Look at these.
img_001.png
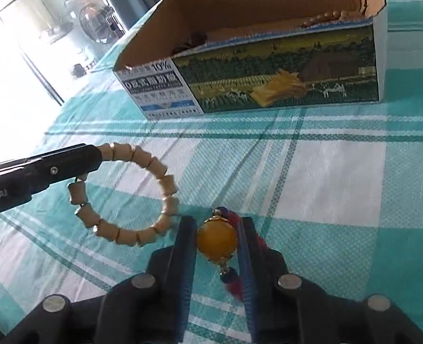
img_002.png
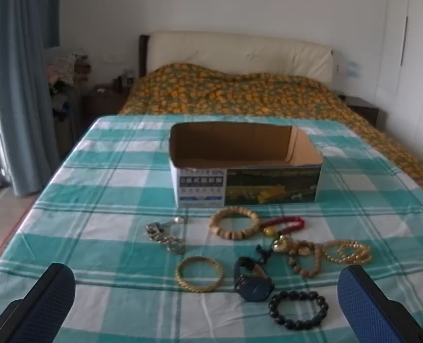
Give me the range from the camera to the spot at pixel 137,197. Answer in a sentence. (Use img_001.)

The spot at pixel 137,197 lies at roughly 11.1 inches from the camera.

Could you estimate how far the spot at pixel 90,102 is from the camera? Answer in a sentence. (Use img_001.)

The camera sees the spot at pixel 90,102 at a depth of 18.7 inches.

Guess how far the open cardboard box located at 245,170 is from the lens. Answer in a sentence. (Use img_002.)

The open cardboard box located at 245,170 has a depth from the camera of 21.5 inches.

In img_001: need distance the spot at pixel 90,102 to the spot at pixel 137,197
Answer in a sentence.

The direct distance between the spot at pixel 90,102 and the spot at pixel 137,197 works out to 11.0 inches.

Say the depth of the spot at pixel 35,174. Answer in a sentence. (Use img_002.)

Measured from the camera, the spot at pixel 35,174 is 73.8 inches away.

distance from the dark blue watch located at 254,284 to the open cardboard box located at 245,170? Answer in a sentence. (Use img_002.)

Going straight from the dark blue watch located at 254,284 to the open cardboard box located at 245,170 covers 8.8 inches.

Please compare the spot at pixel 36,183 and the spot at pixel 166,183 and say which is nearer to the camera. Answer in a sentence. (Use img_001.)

Between the spot at pixel 166,183 and the spot at pixel 36,183, the nearer to the camera turns out to be the spot at pixel 36,183.

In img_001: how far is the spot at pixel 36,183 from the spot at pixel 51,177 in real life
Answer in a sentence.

The real-world distance between the spot at pixel 51,177 and the spot at pixel 36,183 is approximately 0.8 inches.

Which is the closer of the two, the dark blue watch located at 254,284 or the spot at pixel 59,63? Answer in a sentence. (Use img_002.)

Of the dark blue watch located at 254,284 and the spot at pixel 59,63, the lower depth value goes to the dark blue watch located at 254,284.

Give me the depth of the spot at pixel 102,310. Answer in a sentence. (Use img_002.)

Measured from the camera, the spot at pixel 102,310 is 13.7 inches away.

